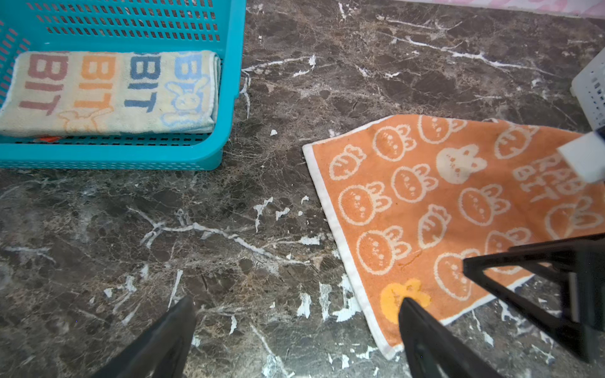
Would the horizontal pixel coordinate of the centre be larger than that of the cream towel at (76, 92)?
Yes.
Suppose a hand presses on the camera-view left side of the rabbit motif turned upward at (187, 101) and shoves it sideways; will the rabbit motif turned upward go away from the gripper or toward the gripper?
Toward the gripper.
